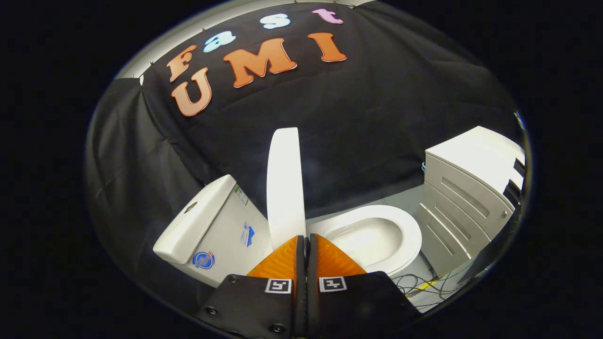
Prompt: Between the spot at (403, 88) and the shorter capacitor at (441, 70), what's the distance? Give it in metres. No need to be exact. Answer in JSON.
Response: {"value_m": null}

Prompt: Point to the open bowl, then give the depth in metres. Answer in JSON.
Response: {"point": [367, 238], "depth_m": 0.50}

Prompt: I want to know how far the spot at (357, 83) is from the camera. Give it in metres. No need to be exact. Answer in JSON.
Response: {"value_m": 0.74}

Prompt: Find the tank and give the pixel. Answer in JSON.
Response: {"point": [211, 226]}

Prompt: Point to a white toilet lid, then give the depth in metres. Answer in JSON.
Response: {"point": [284, 183], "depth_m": 0.15}

